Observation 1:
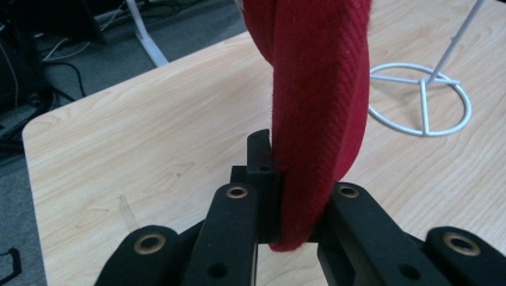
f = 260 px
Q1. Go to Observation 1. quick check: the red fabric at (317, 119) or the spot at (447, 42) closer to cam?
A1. red fabric at (317, 119)

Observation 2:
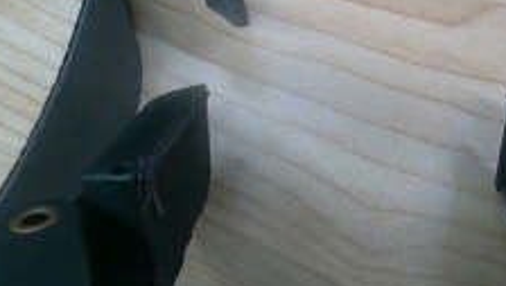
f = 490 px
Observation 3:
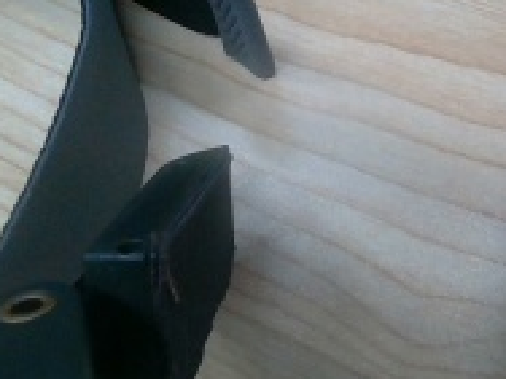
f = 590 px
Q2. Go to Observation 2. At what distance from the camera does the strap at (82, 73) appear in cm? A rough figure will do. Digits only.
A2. 9

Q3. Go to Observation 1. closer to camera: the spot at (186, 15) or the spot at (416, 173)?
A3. spot at (416, 173)

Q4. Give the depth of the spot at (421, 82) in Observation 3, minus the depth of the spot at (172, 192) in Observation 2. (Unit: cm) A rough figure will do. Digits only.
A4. 5

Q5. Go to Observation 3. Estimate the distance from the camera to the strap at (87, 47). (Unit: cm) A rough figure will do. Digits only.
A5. 10

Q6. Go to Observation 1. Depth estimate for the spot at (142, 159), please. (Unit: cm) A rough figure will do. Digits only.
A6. 30

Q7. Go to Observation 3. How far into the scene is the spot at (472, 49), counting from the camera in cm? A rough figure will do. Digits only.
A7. 13

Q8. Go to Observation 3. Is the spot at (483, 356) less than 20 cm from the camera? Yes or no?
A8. yes

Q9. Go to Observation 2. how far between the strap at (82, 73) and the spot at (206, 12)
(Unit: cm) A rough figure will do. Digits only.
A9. 5

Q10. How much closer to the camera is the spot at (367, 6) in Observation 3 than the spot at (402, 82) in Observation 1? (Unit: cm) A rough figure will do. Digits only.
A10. 20

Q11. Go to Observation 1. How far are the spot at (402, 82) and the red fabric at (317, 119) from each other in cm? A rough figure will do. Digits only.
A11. 33

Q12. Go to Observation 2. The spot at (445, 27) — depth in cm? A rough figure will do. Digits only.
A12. 12

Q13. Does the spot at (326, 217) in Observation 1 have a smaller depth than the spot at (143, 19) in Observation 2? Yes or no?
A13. yes

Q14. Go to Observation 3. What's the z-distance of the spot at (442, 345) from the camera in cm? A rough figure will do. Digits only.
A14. 10

